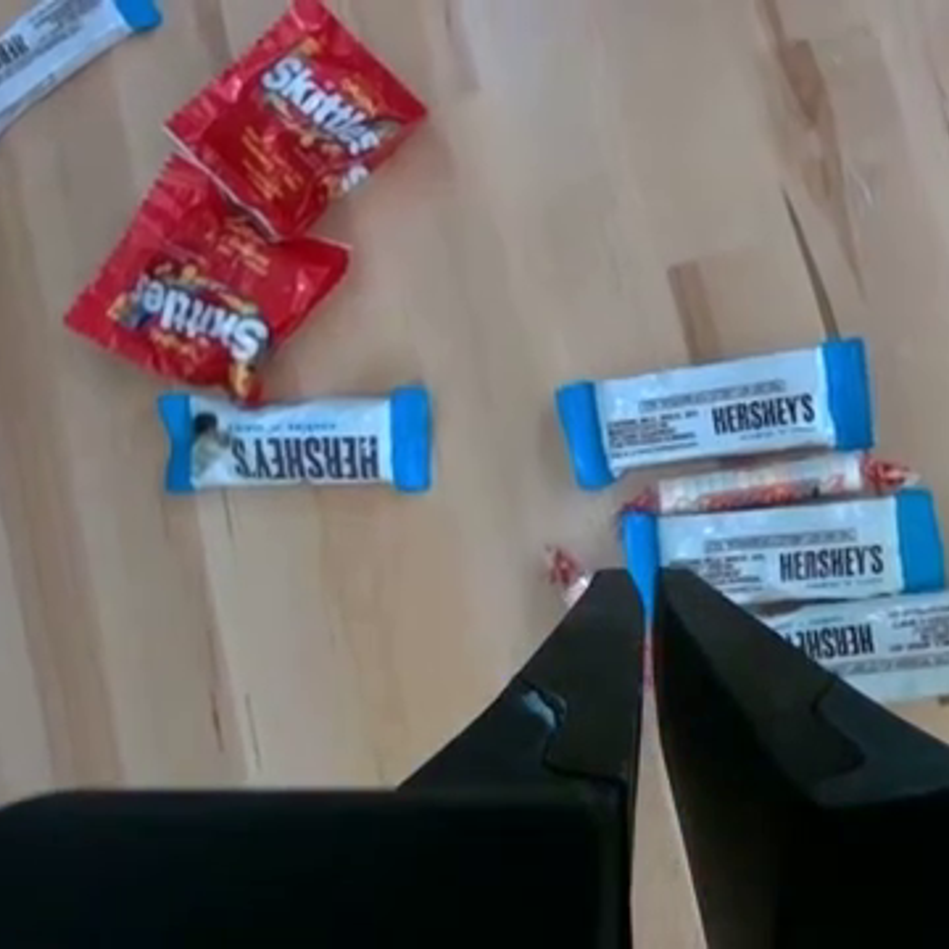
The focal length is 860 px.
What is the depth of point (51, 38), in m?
0.317
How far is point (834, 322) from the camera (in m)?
0.273
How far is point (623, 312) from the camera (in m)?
0.283
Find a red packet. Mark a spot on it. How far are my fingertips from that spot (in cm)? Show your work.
Where the fingertips would meet: at (664, 615), depth ≈ 10.9 cm
Red packet: at (301, 119), depth ≈ 29.7 cm
Ahead = object depth − fingertip depth = 29.7 − 10.9 = 18.8 cm
Right of the fingertips ≈ -10.8 cm
Down from the fingertips ≈ -14.0 cm
Distance = √(ahead² + right² + down²) = √(18.8² + (-10.8)² + (-14.0)²) = 25.8 cm
